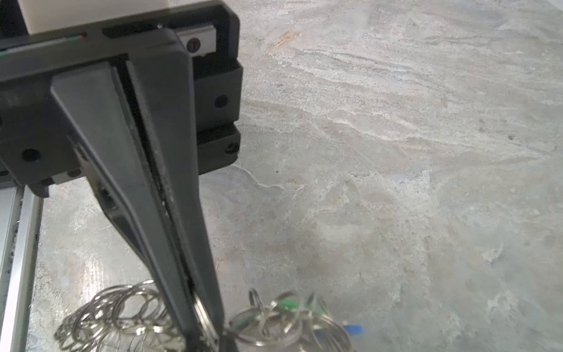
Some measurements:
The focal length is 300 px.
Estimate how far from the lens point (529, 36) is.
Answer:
19.2 in.
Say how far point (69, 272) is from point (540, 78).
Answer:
21.6 in.
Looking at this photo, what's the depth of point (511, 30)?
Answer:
19.3 in.
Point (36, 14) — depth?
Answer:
3.5 in.
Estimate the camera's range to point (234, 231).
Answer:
10.3 in.
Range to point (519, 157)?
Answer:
14.2 in.
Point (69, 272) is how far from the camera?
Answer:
8.5 in.
